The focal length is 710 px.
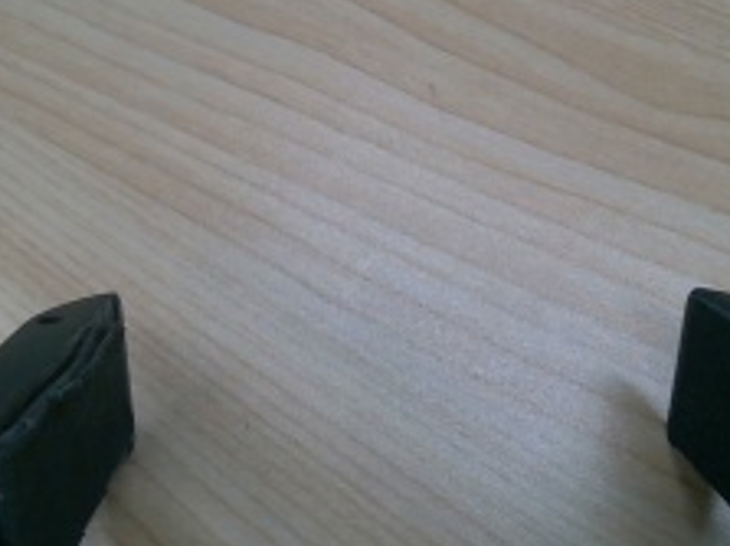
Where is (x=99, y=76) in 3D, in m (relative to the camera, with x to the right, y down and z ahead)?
(-0.051, -0.037, 0.134)

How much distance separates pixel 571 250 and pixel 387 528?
0.054 m

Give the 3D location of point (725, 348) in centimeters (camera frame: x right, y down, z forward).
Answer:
(4.0, 0.8, 8.0)

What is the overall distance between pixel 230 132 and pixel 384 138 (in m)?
0.028

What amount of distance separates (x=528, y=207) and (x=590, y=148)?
0.018 meters

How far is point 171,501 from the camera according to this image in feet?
0.313

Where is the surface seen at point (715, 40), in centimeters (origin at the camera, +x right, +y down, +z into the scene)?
(6.9, -4.6, 14.3)

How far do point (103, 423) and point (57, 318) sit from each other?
0.043 ft

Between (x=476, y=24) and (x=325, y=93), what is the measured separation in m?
0.035

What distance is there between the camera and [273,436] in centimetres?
10.1

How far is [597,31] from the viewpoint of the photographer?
0.144 meters

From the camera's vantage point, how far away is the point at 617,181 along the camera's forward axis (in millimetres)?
125

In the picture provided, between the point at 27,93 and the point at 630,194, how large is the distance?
0.111m

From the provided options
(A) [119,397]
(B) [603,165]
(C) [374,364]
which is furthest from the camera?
(B) [603,165]

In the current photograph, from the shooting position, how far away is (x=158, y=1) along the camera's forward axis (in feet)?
0.476

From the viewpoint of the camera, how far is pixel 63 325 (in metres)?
0.076

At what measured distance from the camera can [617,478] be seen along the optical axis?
100mm

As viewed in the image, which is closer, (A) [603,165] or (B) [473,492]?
(B) [473,492]

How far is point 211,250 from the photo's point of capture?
11.6cm

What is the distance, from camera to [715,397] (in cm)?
8.2

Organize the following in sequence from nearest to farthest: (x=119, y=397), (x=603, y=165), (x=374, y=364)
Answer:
(x=119, y=397) < (x=374, y=364) < (x=603, y=165)

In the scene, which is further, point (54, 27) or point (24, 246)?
point (54, 27)

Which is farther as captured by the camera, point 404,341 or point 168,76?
point 168,76
